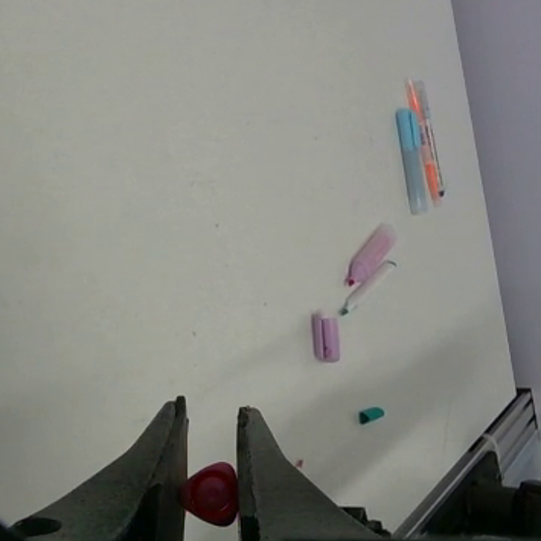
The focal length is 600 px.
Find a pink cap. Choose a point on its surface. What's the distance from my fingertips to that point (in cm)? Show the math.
Where the fingertips would meet: at (216, 419), depth: about 14.9 cm
Pink cap: at (325, 325), depth: about 53.4 cm
Forward = object depth - fingertip depth = 53.4 - 14.9 = 38.5 cm
Right of the fingertips: about 8.2 cm
Down from the fingertips: about -3.8 cm
Straight-line distance = sqrt(forward^2 + right^2 + down^2) = sqrt(38.5^2 + 8.2^2 + (-3.8)^2) = 39.5 cm
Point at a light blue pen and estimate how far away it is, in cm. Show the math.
Position in the image: (410, 137)
Edges: (405, 109), (420, 212)
Apparent size = sqrt((420 - 405)^2 + (212 - 109)^2) = 104 px
Physical size: about 11.7 cm
Distance = focal length * physical size / apparent size = 600 * 11.7 / 104 = 67.5 cm
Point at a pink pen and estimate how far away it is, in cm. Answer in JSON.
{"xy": [366, 261], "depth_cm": 59.9}
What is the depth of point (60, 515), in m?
0.08
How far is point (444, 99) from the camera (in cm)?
76.8
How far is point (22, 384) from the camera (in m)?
0.34
